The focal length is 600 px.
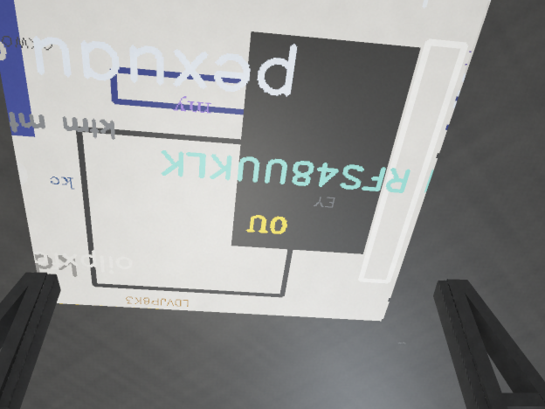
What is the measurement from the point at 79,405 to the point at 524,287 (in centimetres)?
18.9

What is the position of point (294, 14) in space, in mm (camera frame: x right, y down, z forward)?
(5, -46, 146)

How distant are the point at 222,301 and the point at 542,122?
0.116m

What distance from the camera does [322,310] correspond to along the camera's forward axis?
0.211m

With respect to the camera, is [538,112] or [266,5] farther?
[538,112]

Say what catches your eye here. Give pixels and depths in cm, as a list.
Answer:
- book (231, 132): 16.6 cm

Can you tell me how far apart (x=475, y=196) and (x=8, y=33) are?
14.4 cm

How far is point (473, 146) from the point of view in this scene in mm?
184

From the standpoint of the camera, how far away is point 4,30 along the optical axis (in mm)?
146

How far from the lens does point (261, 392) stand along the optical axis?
0.847ft

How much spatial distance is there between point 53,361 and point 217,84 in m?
0.146

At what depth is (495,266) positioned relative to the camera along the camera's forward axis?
0.706 feet

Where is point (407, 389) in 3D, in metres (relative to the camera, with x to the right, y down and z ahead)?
(0.058, 0.080, 0.259)

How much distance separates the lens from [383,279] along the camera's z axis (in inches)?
7.98

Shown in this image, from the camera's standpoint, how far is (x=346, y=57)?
0.153 metres

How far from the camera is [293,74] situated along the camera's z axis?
156mm
